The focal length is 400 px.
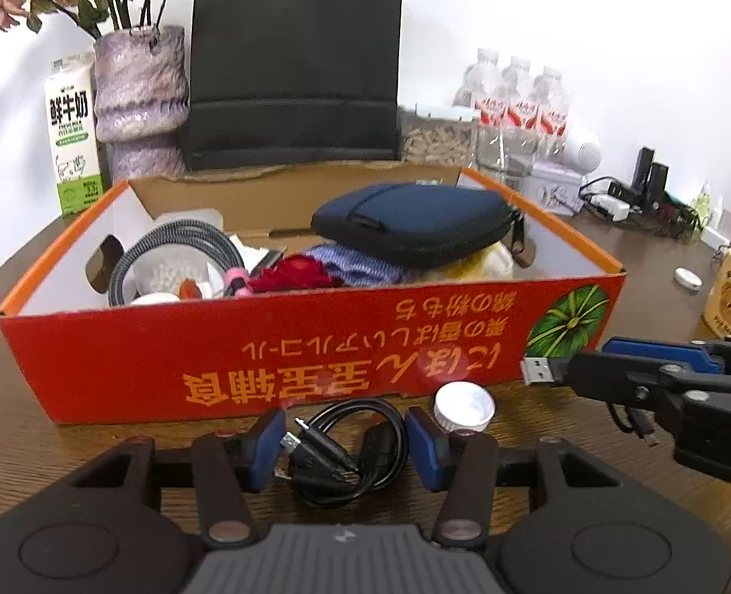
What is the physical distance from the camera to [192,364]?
15.3 cm

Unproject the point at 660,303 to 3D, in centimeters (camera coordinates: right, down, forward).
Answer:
(30.7, 0.2, 32.7)

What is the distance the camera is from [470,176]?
36.5 centimetres

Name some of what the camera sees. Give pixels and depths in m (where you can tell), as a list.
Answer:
- navy pouch (414, 221): 0.181 m
- coiled black USB cable (345, 451)
- white bottle cap (464, 407): 0.186 m
- white lid (688, 280)

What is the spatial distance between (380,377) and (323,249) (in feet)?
0.312

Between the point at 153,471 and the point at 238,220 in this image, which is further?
the point at 238,220

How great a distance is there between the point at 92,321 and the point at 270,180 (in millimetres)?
244

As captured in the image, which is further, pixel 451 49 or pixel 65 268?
pixel 451 49

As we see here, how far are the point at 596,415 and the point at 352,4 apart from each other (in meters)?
0.478

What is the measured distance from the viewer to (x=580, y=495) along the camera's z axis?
0.062m

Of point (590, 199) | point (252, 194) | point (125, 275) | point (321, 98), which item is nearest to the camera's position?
point (125, 275)

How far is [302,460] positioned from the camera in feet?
0.452

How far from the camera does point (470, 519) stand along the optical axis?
62 mm

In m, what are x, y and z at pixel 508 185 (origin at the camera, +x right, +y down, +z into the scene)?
(0.198, -0.155, 0.507)

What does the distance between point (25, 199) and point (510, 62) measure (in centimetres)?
86.9

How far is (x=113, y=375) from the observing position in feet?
0.480

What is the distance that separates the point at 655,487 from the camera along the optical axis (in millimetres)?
149

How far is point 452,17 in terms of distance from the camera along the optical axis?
0.490m
